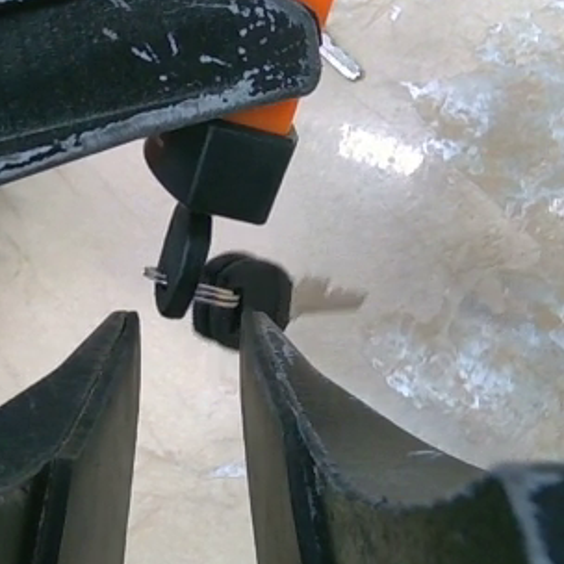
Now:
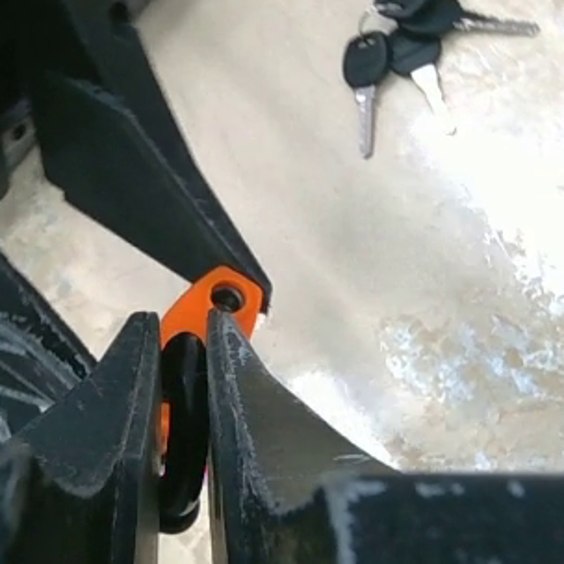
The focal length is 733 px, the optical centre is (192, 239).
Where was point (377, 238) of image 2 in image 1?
[320, 233]
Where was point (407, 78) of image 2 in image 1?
hidden
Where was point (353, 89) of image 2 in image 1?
hidden
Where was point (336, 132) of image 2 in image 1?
hidden
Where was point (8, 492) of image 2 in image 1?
on the gripper
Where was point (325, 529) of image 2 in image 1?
on the gripper
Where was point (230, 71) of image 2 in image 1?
hidden
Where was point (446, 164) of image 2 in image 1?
[367, 115]
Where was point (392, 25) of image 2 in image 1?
out of view
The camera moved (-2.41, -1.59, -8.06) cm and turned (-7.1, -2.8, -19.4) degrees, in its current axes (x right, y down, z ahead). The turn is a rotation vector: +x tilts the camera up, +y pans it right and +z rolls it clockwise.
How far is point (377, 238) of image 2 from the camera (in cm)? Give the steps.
In image 1: (320, 233)
Lens distortion: small
With the camera's turn undone = (320, 233) rotated by (7.1, 2.8, 19.4) degrees = (367, 193)
Parallax in y = 193 − 238 = -45 px
Pixels from centre = 193 − 239 = -46 px
Depth = (focal length × move down − pixels from centre × move ahead) / parallax = (733 × (-1.59) − (-46) × (-8.06)) / (-45) = (-1165.47 − 370.76) / (-45) = -1536.23 / (-45) = 34.1 cm
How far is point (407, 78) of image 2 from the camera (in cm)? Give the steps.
In image 1: hidden, so can't triangulate
Estimated depth ≈ 35.4 cm
